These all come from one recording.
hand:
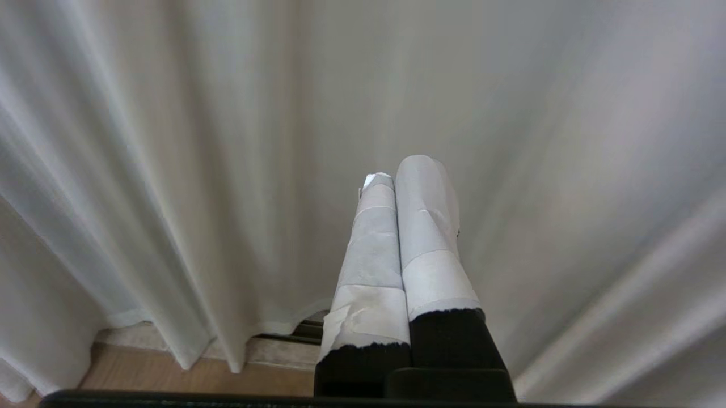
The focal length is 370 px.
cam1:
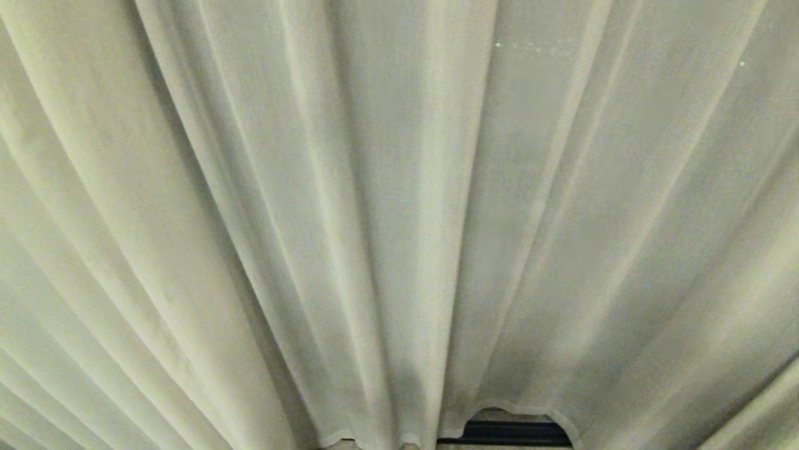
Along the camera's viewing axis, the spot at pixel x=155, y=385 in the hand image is 90.1 centimeters out.
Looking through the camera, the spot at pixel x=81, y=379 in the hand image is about 91.4 centimeters away.
